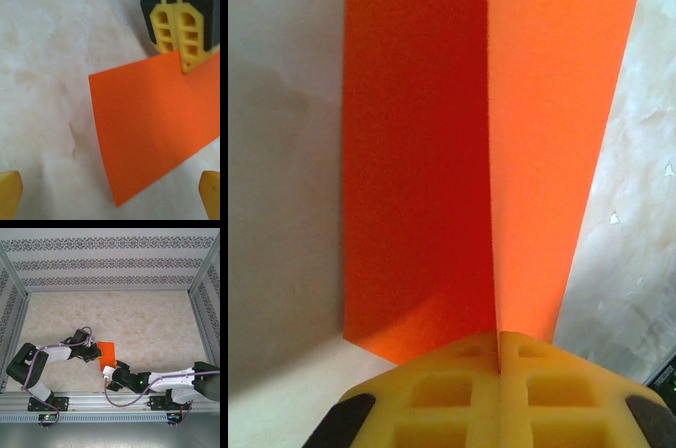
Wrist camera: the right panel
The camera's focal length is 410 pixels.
### In your own frame, how far and which ways do you need to move to touch the paper at (534,139)?
0.9 centimeters right, 3.9 centimeters up, 3.7 centimeters forward

